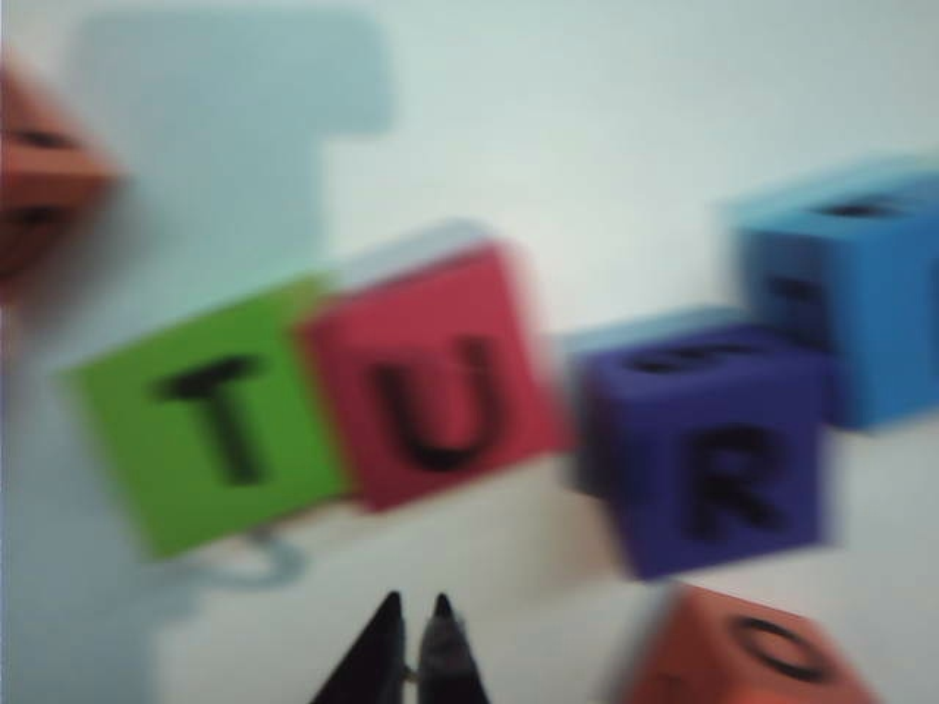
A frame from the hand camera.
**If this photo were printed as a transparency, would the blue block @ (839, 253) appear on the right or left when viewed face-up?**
right

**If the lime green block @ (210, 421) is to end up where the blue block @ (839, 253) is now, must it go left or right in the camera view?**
right

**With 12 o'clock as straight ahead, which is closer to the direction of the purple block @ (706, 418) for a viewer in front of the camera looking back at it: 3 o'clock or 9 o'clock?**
9 o'clock

